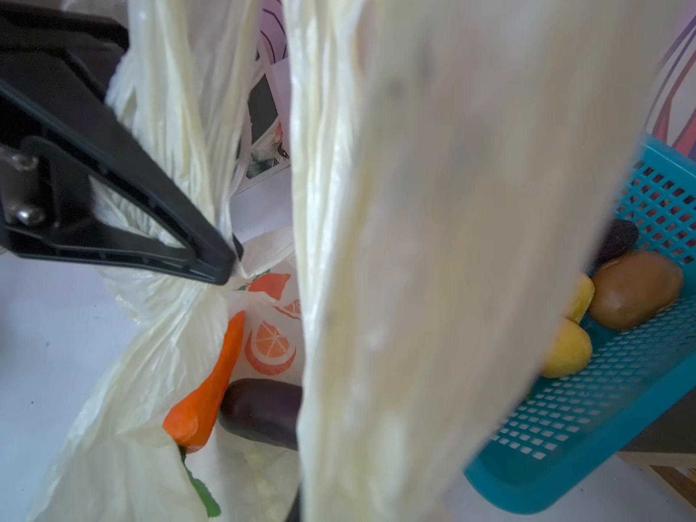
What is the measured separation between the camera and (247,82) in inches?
3.61

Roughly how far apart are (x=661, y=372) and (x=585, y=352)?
2.08 inches

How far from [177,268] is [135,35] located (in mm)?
67

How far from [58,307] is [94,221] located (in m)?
0.388

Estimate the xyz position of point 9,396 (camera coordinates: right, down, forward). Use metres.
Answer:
(-0.383, 0.144, 0.315)

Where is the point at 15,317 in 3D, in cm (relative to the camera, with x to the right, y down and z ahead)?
(-42.9, 6.8, 36.0)

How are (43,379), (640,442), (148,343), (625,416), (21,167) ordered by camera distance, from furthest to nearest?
(43,379) > (640,442) > (625,416) > (148,343) > (21,167)

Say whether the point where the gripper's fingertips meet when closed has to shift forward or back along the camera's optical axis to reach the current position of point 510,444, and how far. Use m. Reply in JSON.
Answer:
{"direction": "forward", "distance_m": 0.141}

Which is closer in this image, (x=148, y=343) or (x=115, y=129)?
(x=115, y=129)

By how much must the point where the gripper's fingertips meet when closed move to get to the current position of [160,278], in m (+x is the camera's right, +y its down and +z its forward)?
(-0.069, -0.044, 0.018)

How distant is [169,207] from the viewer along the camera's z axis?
0.093 meters

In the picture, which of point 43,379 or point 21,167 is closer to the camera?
point 21,167

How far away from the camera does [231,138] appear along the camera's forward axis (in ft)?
0.318

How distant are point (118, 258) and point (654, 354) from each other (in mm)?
372

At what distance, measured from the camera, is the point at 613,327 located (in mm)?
309

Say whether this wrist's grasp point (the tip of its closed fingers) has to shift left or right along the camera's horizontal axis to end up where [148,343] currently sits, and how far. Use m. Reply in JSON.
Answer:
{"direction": "left", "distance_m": 0.080}

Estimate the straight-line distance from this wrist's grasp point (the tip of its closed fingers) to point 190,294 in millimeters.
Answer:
74

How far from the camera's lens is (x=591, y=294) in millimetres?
301

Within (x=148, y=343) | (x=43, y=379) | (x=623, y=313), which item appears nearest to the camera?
(x=148, y=343)

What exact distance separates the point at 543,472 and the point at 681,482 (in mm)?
170

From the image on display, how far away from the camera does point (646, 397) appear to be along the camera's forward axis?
0.206 meters

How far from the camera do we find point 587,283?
0.983ft

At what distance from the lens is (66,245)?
10.0cm

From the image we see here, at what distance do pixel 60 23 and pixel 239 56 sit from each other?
72mm

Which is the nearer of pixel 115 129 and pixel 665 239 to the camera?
pixel 115 129

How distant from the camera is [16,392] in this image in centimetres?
31.7

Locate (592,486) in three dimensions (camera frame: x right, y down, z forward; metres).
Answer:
(0.216, 0.187, 0.268)
